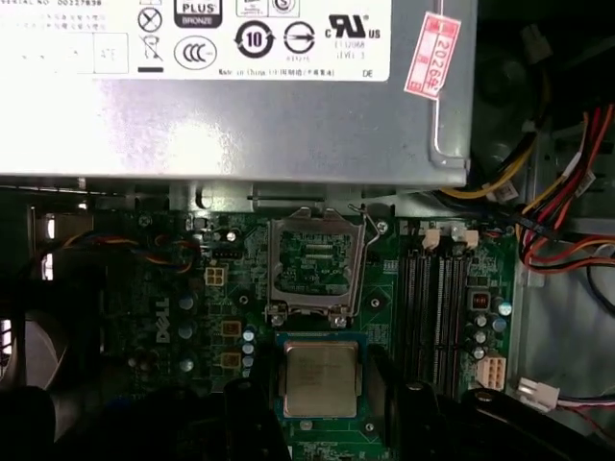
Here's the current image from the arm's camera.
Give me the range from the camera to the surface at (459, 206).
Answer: 0.206 m
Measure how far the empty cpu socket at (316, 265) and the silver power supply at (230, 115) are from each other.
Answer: 0.151 m
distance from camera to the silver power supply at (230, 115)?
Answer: 0.070 m
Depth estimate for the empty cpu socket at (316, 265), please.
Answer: 0.215 m
